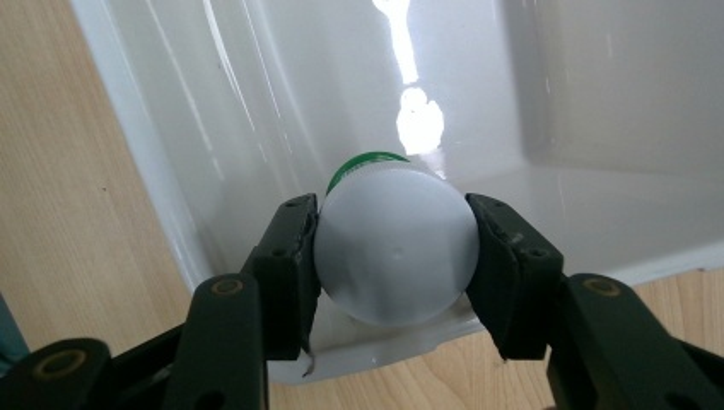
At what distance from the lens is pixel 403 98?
205 mm

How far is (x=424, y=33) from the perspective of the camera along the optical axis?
0.199m

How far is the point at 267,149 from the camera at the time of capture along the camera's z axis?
20.7cm

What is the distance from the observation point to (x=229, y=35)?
0.634ft

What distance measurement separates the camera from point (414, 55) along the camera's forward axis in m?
0.201

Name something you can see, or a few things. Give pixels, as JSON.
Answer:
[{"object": "white plastic bin", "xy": [600, 205]}]

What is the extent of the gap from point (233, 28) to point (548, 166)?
187mm

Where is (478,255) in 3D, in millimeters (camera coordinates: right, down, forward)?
(28, 12, 89)

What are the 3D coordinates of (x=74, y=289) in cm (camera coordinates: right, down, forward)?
(-16.9, 5.0, 21.7)

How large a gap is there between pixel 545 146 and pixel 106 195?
0.824ft

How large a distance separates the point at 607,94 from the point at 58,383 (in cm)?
23.1

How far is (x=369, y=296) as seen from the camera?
90 mm

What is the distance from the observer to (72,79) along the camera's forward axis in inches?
7.62

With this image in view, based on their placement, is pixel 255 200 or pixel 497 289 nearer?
pixel 497 289

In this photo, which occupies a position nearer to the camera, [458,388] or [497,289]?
[497,289]

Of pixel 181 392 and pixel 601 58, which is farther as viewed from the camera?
pixel 601 58

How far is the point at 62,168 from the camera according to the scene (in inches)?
7.96

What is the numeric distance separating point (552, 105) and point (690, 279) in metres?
0.154
